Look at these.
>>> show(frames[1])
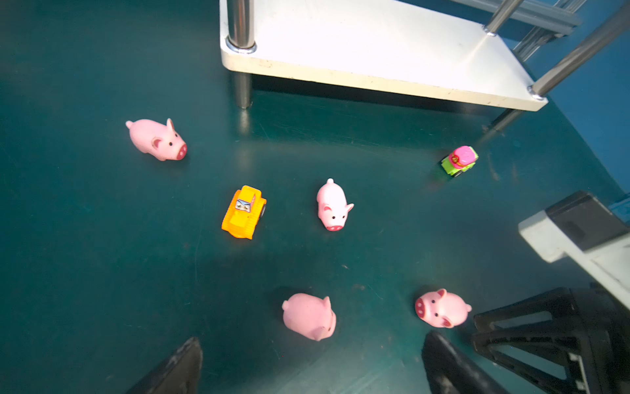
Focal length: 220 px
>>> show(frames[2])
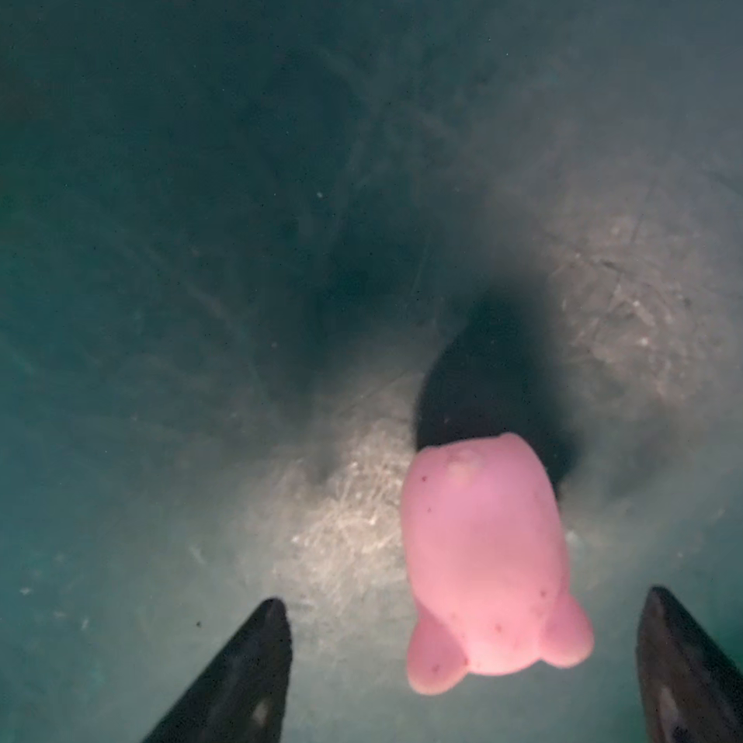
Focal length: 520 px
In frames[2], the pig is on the right.
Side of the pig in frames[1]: left.
